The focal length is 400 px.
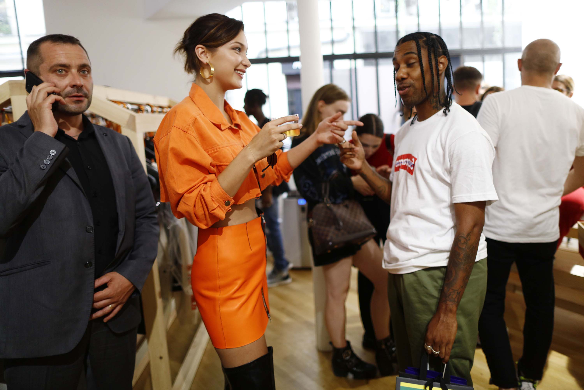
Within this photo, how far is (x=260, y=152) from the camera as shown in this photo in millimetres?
1253

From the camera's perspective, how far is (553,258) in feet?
6.82

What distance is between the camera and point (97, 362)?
1.52 meters

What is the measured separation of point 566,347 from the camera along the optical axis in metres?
2.62

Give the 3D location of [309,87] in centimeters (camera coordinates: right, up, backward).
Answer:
(12, 75, -278)

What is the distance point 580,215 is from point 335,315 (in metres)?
1.66

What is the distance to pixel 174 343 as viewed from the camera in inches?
99.7

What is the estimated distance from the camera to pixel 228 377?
4.58 feet

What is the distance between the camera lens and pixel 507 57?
7.83 m

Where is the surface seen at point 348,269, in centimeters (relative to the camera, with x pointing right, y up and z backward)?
(35, -46, -245)

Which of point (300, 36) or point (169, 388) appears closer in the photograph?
point (169, 388)

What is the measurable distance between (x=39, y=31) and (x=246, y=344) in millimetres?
8485

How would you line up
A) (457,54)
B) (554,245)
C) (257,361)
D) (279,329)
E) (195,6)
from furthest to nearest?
(457,54) > (195,6) > (279,329) > (554,245) > (257,361)

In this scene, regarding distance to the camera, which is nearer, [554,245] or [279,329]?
[554,245]

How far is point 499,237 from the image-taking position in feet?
6.50

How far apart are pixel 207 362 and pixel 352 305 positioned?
140 centimetres

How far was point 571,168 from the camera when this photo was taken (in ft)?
8.62

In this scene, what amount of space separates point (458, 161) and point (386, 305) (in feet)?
5.00

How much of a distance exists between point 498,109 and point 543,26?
722cm

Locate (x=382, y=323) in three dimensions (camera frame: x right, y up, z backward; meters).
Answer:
(0.58, -0.82, -2.56)

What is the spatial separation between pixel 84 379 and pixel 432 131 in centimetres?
158

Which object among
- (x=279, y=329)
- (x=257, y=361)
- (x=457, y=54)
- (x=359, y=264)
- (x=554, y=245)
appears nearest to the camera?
(x=257, y=361)

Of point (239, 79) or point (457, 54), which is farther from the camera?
point (457, 54)
